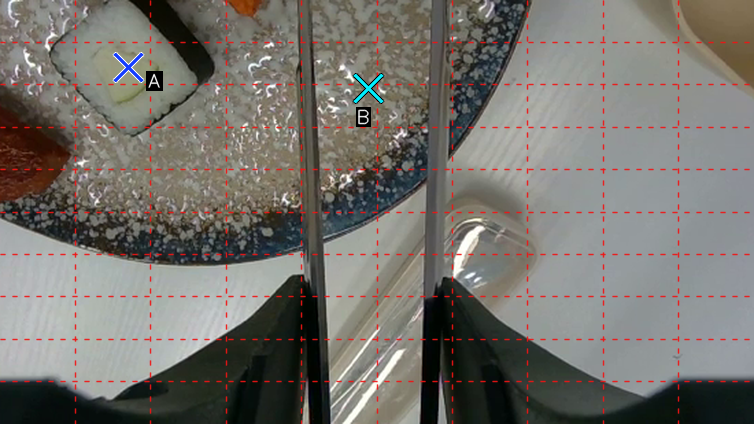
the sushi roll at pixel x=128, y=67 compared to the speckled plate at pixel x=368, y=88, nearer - The sushi roll
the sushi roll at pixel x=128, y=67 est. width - 4.4 cm
